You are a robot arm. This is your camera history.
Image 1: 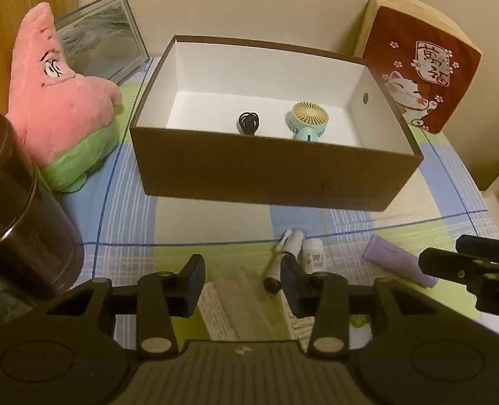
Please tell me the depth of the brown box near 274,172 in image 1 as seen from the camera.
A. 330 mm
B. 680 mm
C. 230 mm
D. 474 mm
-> A.
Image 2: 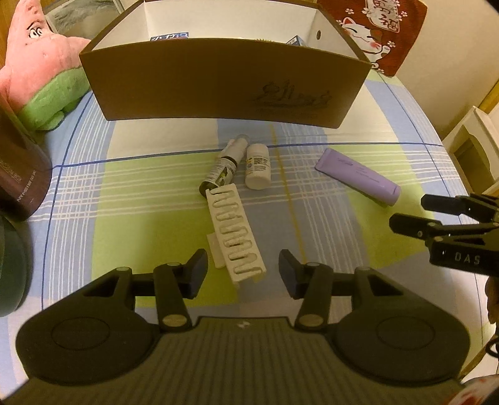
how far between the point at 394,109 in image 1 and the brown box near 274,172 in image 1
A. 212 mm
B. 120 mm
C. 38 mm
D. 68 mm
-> A.
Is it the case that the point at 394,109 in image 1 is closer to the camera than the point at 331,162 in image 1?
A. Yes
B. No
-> B.
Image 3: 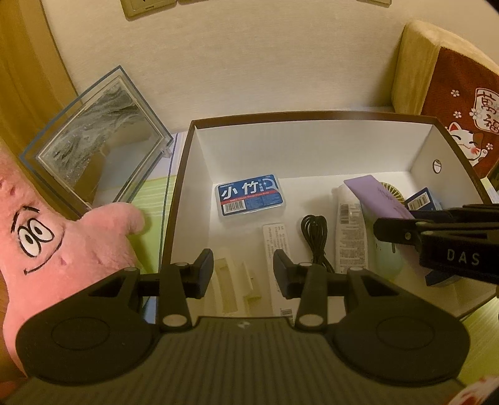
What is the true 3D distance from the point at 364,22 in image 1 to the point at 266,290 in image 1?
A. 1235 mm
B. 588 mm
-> B.
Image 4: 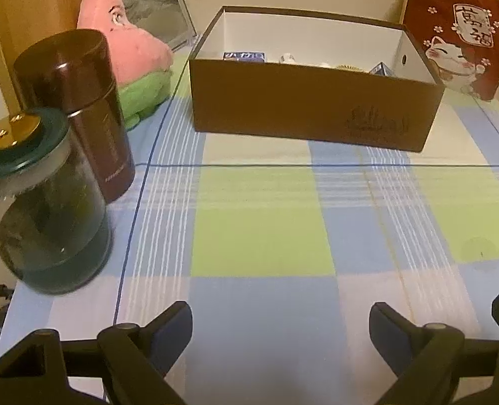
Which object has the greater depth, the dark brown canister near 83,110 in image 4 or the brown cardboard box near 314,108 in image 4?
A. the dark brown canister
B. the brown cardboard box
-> B.
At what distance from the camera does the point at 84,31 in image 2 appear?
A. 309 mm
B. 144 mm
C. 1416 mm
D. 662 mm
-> A.
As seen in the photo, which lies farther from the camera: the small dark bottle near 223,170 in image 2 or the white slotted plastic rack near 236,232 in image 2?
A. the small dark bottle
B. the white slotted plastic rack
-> A.
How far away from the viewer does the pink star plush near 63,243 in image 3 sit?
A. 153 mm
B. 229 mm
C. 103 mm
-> A.
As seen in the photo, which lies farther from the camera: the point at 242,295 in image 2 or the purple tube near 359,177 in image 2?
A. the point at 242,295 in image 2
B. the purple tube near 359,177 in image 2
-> B.
